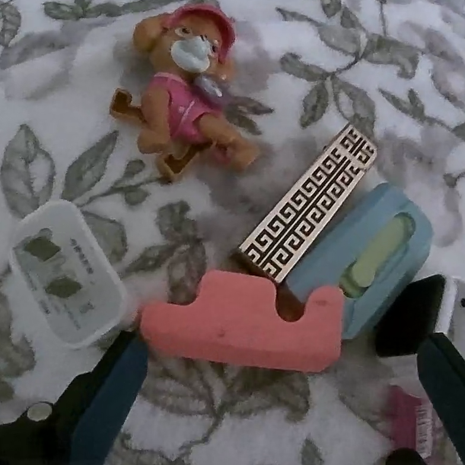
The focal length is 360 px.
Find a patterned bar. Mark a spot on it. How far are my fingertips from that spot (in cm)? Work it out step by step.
Where the fingertips would meet: pixel (278, 330), depth ~ 13.1 cm
Patterned bar: pixel (289, 229), depth ~ 13.7 cm
Ahead = object depth - fingertip depth = 13.7 - 13.1 = 0.6 cm
Right of the fingertips ~ 0.4 cm
Down from the fingertips ~ -3.7 cm
Distance = sqrt(ahead**2 + right**2 + down**2) = sqrt(0.6**2 + 0.4**2 + (-3.7)**2) = 3.8 cm
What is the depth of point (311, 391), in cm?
13.8
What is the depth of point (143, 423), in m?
0.118
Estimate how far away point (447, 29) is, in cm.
23.0
